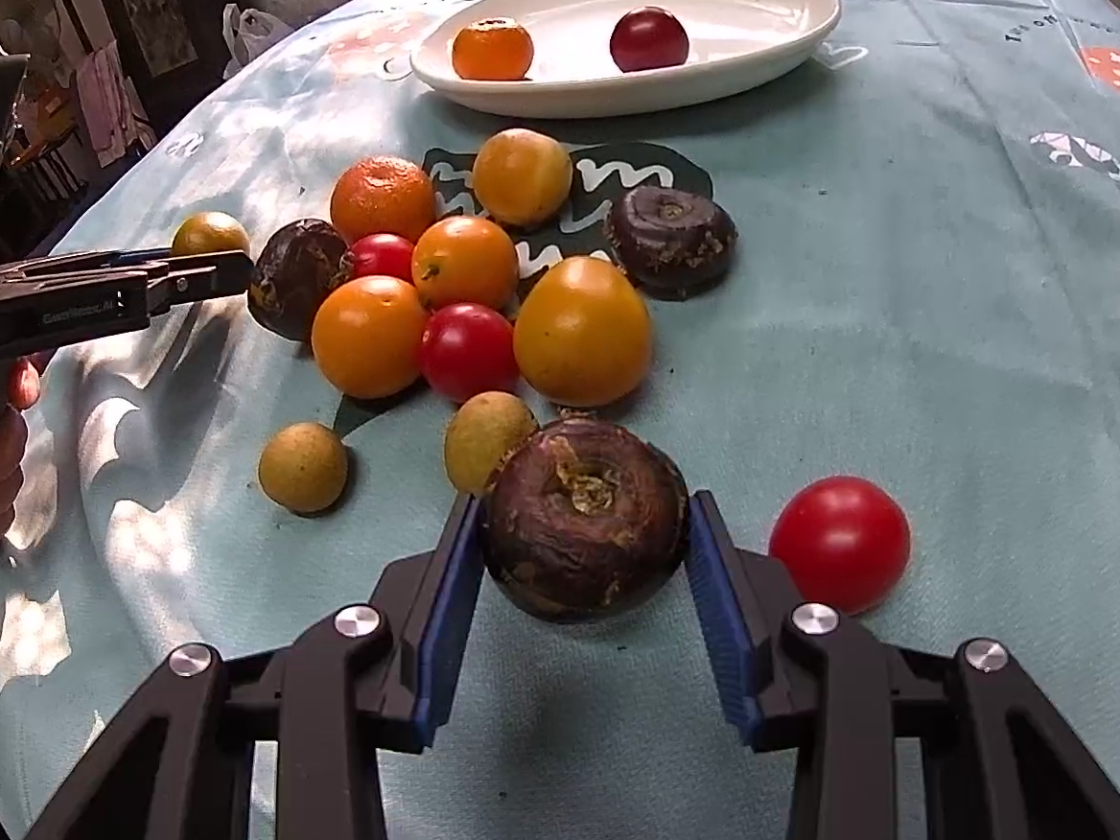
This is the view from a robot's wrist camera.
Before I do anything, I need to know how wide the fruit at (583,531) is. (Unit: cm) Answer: About 4.0 cm.
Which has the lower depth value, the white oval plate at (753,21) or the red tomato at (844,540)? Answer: The red tomato.
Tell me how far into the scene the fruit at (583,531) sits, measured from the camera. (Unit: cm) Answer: About 10.6 cm.
